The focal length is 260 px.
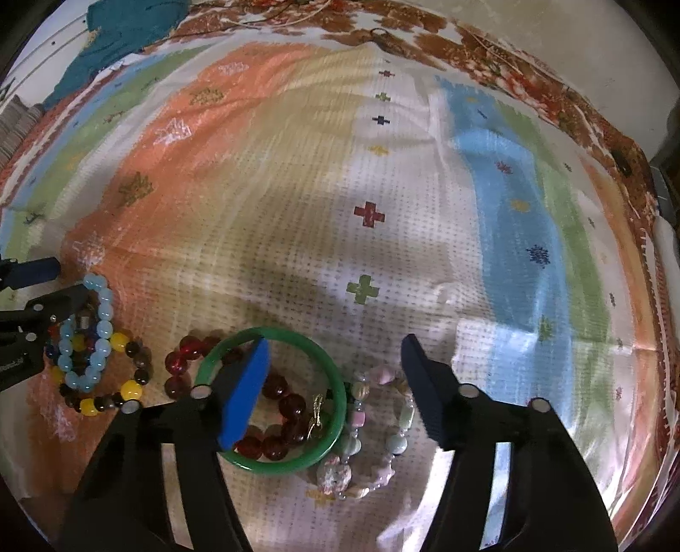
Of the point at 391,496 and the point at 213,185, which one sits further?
the point at 213,185

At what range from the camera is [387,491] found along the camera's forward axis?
101mm

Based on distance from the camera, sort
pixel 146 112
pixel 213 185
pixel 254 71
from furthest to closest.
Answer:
pixel 254 71, pixel 146 112, pixel 213 185

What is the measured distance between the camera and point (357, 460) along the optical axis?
0.351ft

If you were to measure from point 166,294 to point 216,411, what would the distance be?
9.0cm

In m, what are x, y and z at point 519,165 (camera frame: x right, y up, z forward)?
(0.204, 0.127, 0.225)

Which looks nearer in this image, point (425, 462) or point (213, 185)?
point (425, 462)

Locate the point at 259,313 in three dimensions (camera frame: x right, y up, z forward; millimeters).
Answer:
(-42, -19, 130)

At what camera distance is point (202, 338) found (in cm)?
12.3

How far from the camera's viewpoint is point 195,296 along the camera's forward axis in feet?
0.42

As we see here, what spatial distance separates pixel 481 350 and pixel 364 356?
0.226 feet

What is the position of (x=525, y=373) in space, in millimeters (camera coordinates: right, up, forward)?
(124, -64, 133)

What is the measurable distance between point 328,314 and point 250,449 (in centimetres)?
8.0

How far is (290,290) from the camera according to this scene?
0.13 meters

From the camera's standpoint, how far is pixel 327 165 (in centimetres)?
17.4

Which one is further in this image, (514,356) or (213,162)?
(213,162)

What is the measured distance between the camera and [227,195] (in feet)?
0.50

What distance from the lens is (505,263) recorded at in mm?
162

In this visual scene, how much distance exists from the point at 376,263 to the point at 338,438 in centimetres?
9.5

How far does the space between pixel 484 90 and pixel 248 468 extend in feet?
1.82

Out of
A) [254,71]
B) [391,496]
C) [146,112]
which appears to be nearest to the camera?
[391,496]

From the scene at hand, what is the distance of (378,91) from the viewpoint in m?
0.23

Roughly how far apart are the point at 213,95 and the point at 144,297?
8.78 inches
